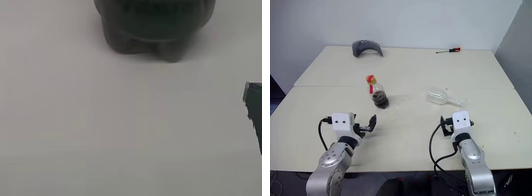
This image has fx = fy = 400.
In camera coordinates, the surface at [157, 72] has a depth of 0.212 meters.
The distance from the camera to the surface at [125, 62] is 0.215 meters.
Seen from the camera, the surface at [177, 62] lies at a depth of 0.219 meters.
From the viewpoint of this photo, the surface at [127, 46] is 0.216 meters away.
Measured point to point, the surface at [125, 62] and the surface at [108, 40] are 0.016 meters apart.
